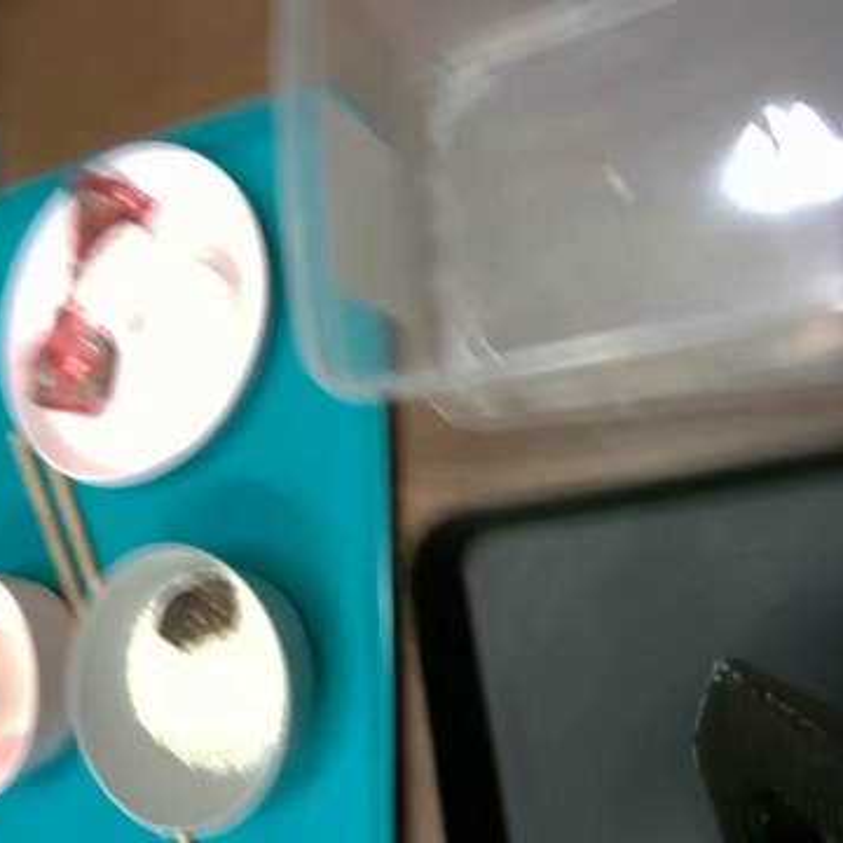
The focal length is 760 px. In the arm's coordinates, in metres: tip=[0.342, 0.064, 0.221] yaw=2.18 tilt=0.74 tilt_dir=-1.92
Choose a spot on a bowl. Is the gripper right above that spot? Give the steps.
Bowl: pixel (176, 797)
Spot straight below the gripper: (609, 594)
Offset right in the picture ≈ -0.185 m
Offset up in the picture ≈ -0.096 m
Picture right, in the arm's axes = (cos(yaw), sin(yaw)) = (cos(2.18), sin(2.18)) = (-0.572, 0.820)
Picture up, in the arm's axes = (-sin(yaw), cos(yaw)) = (-0.820, -0.572)
Move = offset right × picture right + offset up × picture up = -0.185 × (-0.572, 0.820) + (-0.096) × (-0.820, -0.572) = (0.185, -0.097) m
New position = tip + move = (0.342, 0.064) + (0.185, -0.097) = (0.527, -0.033) m
Distance to move = √(0.185² + (-0.097)²) = 0.209 m
Lined up (within 0.02 m)? 0.209 ≥ 0.02, so no
